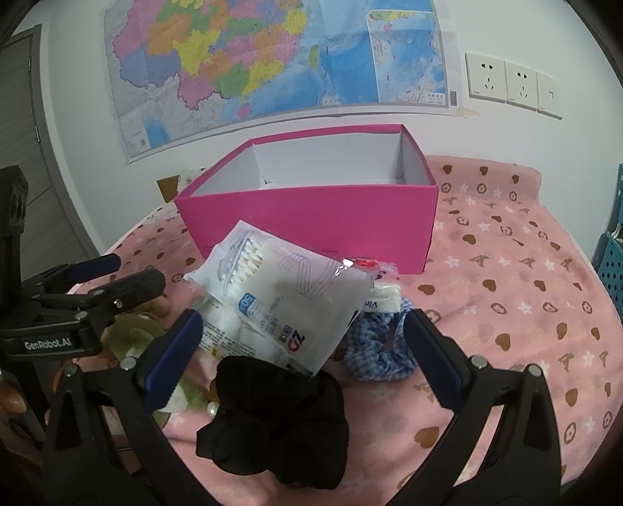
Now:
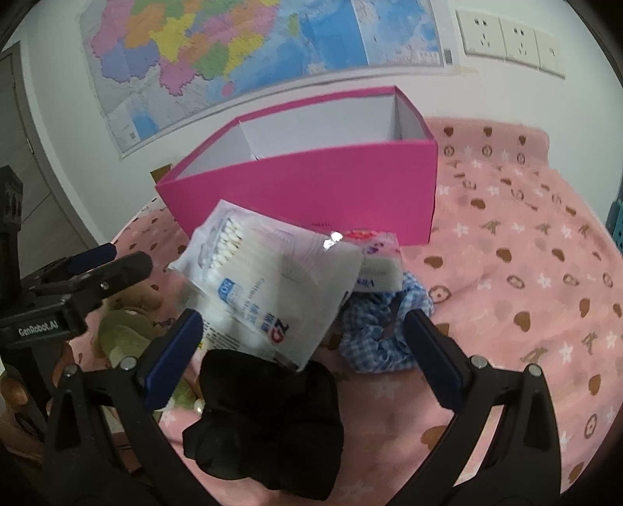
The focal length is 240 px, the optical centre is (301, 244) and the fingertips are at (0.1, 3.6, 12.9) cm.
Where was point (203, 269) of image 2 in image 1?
[223, 283]
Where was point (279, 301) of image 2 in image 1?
[297, 316]
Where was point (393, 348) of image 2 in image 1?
[391, 359]
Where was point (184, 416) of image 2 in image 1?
[193, 418]
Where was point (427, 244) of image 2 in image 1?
[421, 274]
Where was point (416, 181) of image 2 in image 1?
[416, 219]
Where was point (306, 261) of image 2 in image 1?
[321, 282]
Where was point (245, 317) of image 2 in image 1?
[264, 328]
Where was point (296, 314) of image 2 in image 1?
[312, 328]
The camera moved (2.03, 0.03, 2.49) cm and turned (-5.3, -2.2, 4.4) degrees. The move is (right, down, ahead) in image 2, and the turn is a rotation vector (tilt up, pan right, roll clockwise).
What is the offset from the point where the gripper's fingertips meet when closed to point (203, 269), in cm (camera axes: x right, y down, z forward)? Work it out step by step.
Match in image 1: (223, 283)
Lens distortion: too large to triangulate
Depth: about 18.1 cm
Right of the camera: about -8.0 cm
Down from the camera: about 2.0 cm
From the fingertips = (right, down, depth) - fingertips = (-8.0, 2.0, 18.1) - (0.1, 3.6, 12.9) = (-8.1, -1.6, 5.2) cm
If I closed now, would that point be between the fingertips? no
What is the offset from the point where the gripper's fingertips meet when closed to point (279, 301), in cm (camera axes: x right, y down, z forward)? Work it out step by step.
Match in image 1: (297, 316)
Lens distortion: small
With the camera's turn undone = (297, 316) rotated by (5.3, 2.2, -4.4) degrees = (311, 292)
Shift in x = 311 - 279 = 32 px
Pixels from centre = 311 - 301 = 10 px
Depth = (focal length * move right - pixels from centre * move ahead) / shift = (240 * 2.03 - 10 * 2.49) / 32 = (487.2 - 24.9) / 32 = 462.3 / 32 = 14.4 cm
Right of the camera = (x - centre x) * depth / focal length = (279 - 301) * 14.4 / 240 = -1.3 cm
Down from the camera = (y - centre y) * depth / focal length = (301 - 244) * 14.4 / 240 = 3.4 cm
From the fingertips = (right, down, depth) - fingertips = (-1.3, 3.4, 14.4) - (0.1, 3.6, 12.9) = (-1.4, -0.2, 1.5) cm
If I closed now, would that point be between the fingertips? maybe
